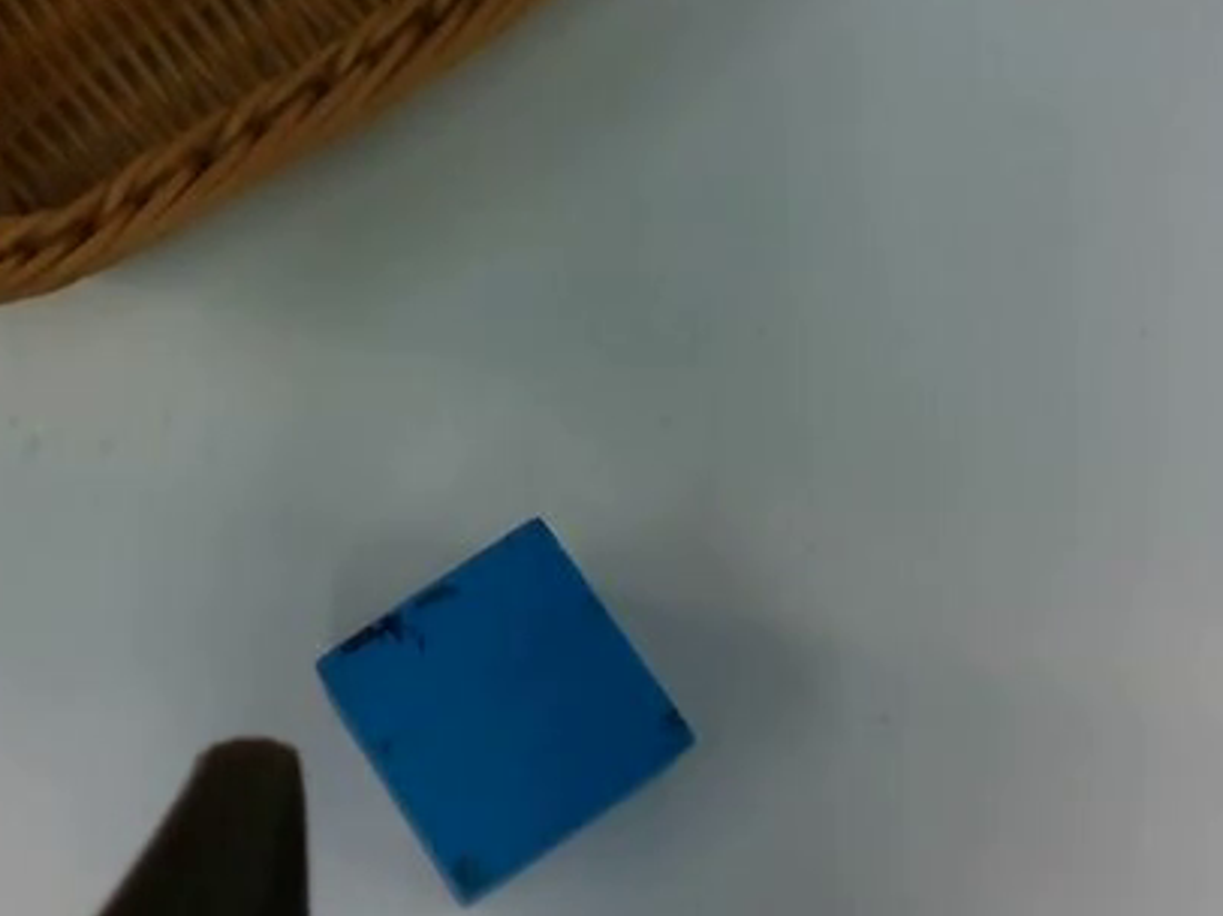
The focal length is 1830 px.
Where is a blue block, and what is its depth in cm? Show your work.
Position in the image: (498, 703)
Edges: (426, 587), (581, 825)
Apparent size = sqrt((581 - 426)**2 + (825 - 587)**2) = 284 px
True size ~ 4.9 cm
Depth = focal length * true size / apparent size = 1830 * 4.9 / 284 = 31.6 cm
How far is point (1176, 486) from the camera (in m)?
0.385
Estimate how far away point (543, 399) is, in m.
0.395
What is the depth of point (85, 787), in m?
0.373
